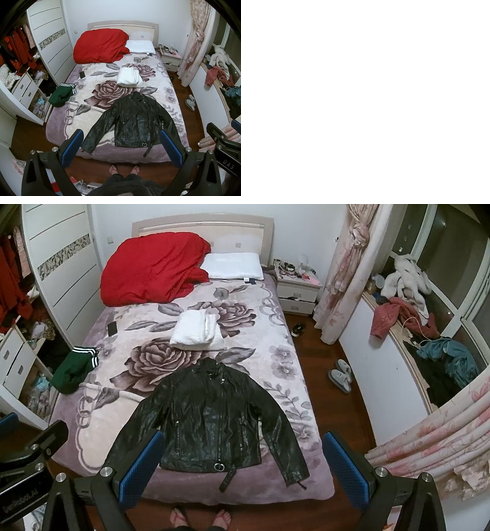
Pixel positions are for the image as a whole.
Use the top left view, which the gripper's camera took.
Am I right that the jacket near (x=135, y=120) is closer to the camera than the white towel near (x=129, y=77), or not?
Yes
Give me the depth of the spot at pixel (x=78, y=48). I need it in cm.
147.9 cm
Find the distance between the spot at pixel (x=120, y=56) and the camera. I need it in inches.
69.4 in
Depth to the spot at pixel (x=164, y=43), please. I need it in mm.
2045 mm
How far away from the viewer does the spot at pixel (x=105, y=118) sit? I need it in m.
0.987 m
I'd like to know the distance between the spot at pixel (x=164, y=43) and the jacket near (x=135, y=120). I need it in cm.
239.0 cm
